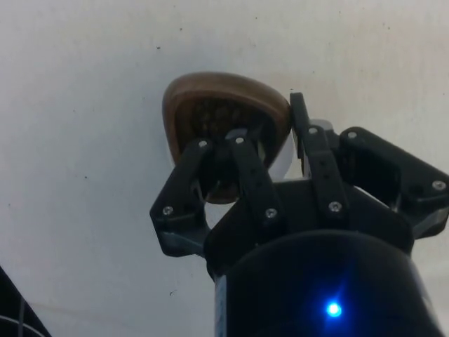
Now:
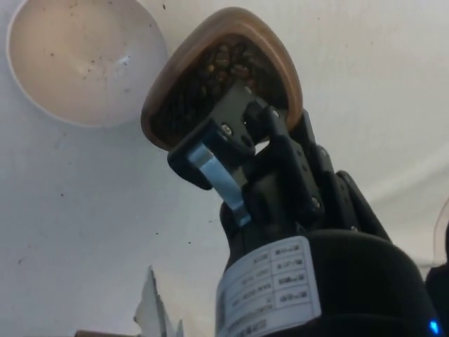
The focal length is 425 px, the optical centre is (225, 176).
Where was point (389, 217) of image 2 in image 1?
out of view
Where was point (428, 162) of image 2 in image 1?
out of view
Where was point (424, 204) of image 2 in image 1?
out of view
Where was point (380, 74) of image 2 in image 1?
out of view
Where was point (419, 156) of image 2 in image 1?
out of view
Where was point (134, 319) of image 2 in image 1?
out of view
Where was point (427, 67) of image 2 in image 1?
out of view
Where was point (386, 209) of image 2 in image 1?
out of view
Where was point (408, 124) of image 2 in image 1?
out of view
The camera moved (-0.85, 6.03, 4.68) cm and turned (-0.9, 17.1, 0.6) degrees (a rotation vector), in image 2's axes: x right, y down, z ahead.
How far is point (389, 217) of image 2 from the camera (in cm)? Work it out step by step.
Match in image 1: out of view, so can't triangulate
Depth ≈ 57.2 cm
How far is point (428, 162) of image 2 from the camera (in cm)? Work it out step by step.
Match in image 1: out of view, so can't triangulate
Depth ≈ 52.0 cm
